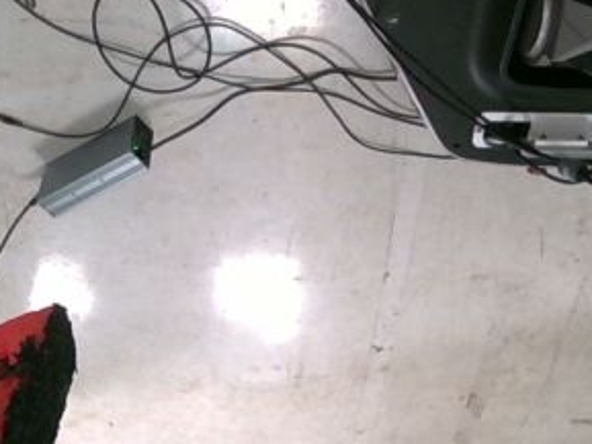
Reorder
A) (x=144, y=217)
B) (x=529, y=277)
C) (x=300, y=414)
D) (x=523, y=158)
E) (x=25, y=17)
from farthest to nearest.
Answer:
(x=300, y=414), (x=529, y=277), (x=144, y=217), (x=25, y=17), (x=523, y=158)

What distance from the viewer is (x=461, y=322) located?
181.3cm

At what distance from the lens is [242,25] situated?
123.5 centimetres

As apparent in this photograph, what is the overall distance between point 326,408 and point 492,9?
135.4 centimetres

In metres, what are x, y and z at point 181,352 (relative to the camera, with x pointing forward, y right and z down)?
(1.829, -0.259, 0.293)

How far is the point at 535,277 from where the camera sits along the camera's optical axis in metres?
1.716

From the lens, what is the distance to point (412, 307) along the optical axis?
1765 mm

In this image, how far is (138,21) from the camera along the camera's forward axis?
121.5cm

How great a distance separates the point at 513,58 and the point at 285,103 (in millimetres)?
510

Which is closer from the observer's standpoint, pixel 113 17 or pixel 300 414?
pixel 113 17

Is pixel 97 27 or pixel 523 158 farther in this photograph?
pixel 97 27

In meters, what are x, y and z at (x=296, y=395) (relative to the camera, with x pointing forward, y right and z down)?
(1.982, 0.000, 0.420)

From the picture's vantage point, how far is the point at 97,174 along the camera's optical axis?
1.293 metres

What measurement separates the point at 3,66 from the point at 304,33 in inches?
19.13

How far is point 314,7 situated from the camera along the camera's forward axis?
1.218 meters

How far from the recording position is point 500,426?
7.061 feet

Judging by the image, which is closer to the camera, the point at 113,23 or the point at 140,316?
the point at 113,23

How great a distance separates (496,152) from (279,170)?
1.792ft

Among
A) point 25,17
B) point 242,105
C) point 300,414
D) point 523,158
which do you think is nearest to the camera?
point 523,158

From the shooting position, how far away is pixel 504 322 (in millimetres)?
1824

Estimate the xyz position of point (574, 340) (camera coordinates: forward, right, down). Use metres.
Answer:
(1.896, 0.655, 0.277)

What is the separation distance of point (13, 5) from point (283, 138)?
49.7 centimetres

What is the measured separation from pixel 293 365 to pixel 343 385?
5.90 inches
